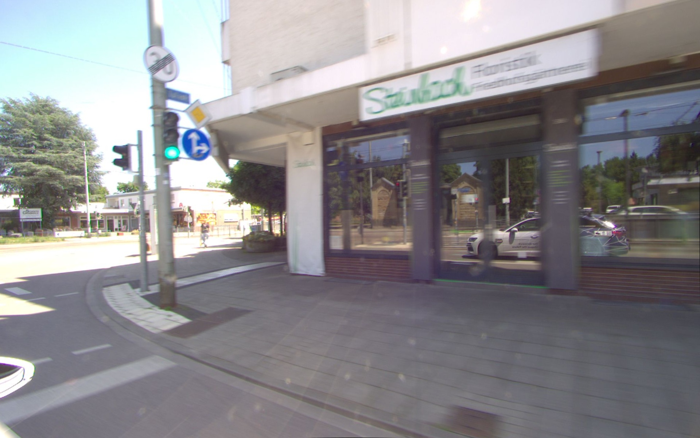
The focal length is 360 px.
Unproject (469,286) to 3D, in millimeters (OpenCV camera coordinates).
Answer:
(2118, 1046, 6391)

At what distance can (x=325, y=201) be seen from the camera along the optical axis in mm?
8161

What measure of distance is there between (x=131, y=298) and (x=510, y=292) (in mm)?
7294

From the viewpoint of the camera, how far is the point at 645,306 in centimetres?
504

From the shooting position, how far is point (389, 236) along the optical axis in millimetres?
7617

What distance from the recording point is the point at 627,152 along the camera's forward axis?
5.71 meters

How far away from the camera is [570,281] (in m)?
5.50

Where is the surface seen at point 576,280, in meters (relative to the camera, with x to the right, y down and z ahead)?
(3.44, 0.81, 5.46)

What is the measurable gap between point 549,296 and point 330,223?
14.8 ft

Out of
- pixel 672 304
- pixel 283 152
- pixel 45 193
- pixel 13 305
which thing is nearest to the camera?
pixel 672 304

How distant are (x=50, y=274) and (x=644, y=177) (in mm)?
16937

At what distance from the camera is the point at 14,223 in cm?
5003

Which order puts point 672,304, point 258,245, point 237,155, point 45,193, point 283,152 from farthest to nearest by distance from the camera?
point 45,193 → point 258,245 → point 237,155 → point 283,152 → point 672,304

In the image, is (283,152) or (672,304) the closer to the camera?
(672,304)

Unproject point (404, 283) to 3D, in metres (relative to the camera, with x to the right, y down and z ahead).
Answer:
(1.06, 1.10, 7.08)

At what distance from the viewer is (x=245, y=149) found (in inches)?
371

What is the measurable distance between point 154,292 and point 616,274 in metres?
8.63

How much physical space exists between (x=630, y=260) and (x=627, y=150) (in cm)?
173

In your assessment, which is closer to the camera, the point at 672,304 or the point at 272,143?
the point at 672,304

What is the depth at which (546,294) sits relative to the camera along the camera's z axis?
5763mm

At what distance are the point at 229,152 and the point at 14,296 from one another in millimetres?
5948

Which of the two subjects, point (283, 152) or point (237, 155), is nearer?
point (283, 152)

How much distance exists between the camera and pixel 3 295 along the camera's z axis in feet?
26.0
